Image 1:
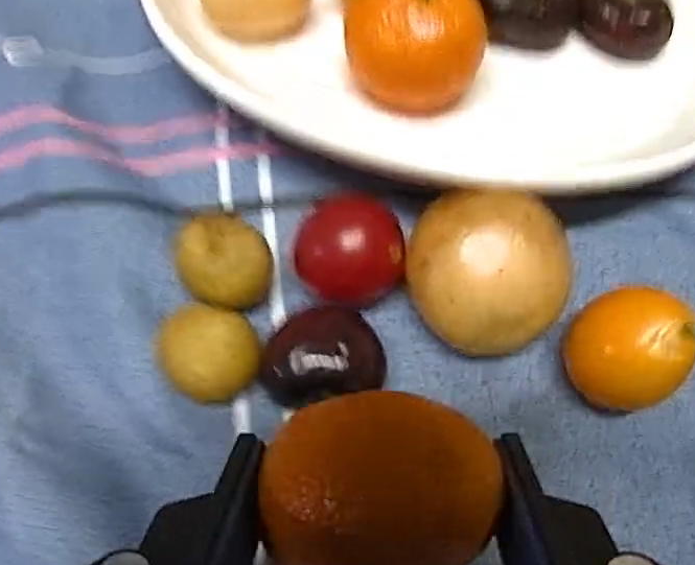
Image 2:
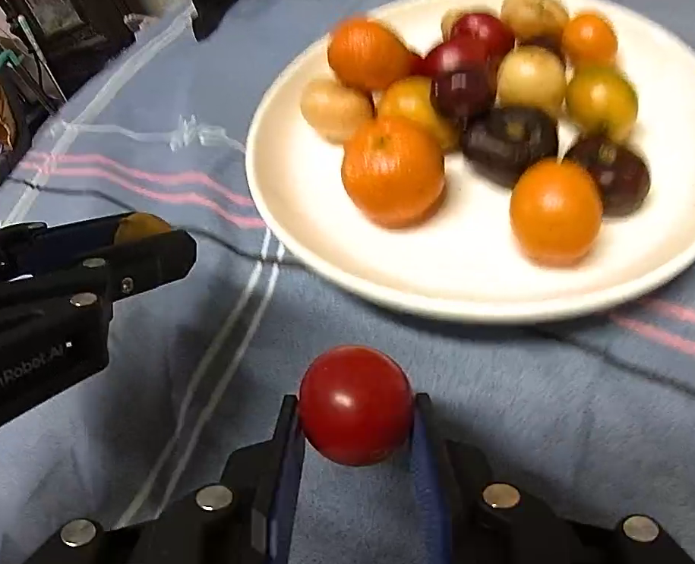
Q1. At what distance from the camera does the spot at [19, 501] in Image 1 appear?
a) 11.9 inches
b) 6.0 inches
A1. b)

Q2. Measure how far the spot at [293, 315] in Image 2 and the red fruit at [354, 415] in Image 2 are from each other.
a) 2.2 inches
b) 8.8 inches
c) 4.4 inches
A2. c)

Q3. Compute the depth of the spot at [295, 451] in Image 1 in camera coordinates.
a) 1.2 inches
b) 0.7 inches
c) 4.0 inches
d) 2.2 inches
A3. c)

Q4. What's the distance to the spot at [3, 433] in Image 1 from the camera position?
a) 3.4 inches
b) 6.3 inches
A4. b)

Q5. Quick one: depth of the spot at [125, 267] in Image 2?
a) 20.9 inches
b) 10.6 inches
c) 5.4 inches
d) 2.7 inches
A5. c)

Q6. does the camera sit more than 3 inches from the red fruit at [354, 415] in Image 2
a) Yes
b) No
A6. a)

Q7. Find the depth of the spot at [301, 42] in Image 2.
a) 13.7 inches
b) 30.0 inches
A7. a)

